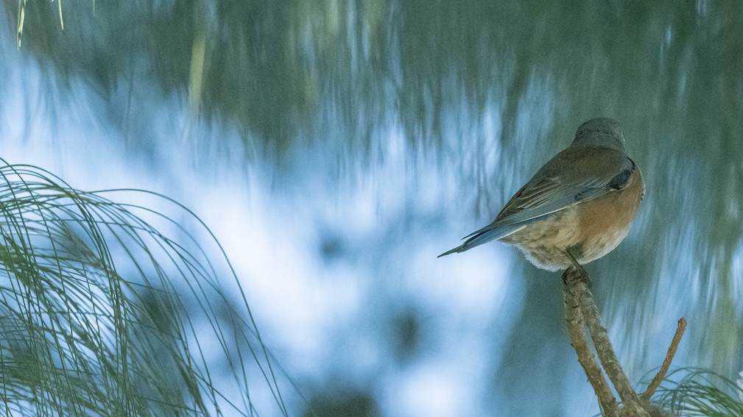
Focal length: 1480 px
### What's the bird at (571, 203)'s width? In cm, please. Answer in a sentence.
The real-world width of the bird at (571, 203) is close to 7.5cm.

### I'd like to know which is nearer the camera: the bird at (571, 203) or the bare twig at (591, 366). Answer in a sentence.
Comparing the bird at (571, 203) with the bare twig at (591, 366), the nearer to the camera is the bare twig.

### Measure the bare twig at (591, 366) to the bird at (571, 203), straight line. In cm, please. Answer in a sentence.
The bird at (571, 203) lies at a distance from the bare twig at (591, 366) of about 18.0cm.

